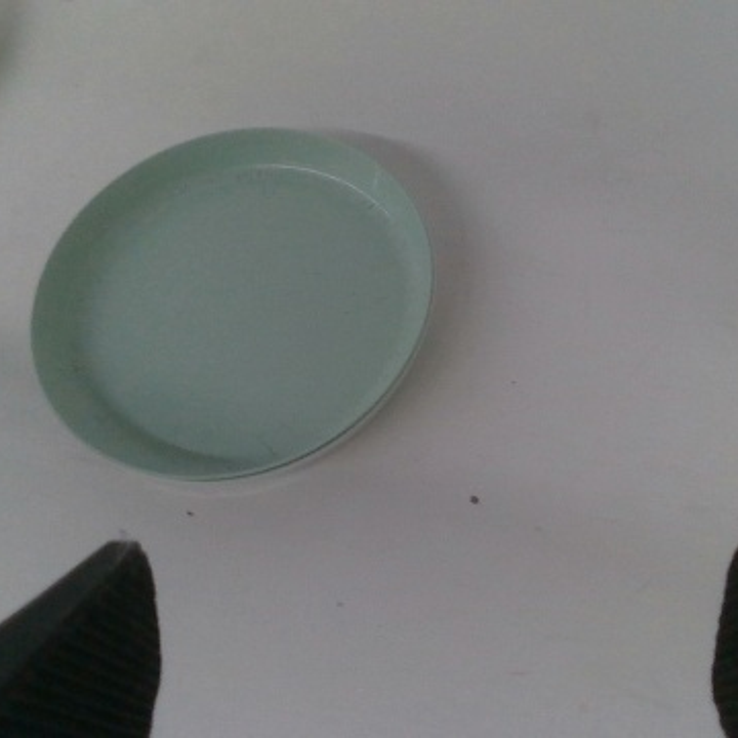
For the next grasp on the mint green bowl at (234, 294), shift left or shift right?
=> left
